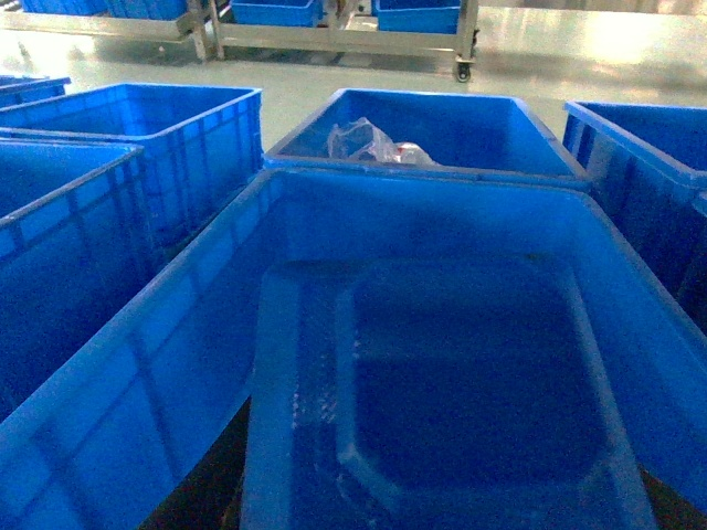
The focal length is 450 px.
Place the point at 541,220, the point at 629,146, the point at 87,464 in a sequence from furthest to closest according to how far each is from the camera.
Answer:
1. the point at 629,146
2. the point at 541,220
3. the point at 87,464

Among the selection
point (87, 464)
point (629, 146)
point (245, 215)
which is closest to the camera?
point (87, 464)

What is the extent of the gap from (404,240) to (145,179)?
32.3 cm

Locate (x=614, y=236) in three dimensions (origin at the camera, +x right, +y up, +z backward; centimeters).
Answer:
(20.2, 3.0, -35.7)

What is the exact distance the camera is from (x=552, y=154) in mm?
558

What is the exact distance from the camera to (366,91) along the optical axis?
872 mm

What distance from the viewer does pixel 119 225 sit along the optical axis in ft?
1.616

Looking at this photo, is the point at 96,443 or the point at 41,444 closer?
the point at 41,444

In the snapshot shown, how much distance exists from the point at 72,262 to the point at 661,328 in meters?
0.487

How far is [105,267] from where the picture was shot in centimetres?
47.3

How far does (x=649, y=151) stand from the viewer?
519mm

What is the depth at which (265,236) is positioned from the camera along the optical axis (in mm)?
435

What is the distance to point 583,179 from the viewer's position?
0.462m

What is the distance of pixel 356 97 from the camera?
88.4cm

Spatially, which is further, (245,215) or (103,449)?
(245,215)

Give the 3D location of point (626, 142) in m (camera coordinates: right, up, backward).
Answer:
(0.341, 0.171, -0.573)

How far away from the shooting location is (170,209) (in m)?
0.620

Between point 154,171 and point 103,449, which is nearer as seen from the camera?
point 103,449

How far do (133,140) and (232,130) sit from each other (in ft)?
0.884

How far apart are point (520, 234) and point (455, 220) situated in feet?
0.230

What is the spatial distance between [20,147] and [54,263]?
0.807ft

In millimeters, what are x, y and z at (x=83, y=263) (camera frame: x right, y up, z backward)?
(-280, 11, -438)

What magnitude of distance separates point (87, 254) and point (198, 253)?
20.8cm
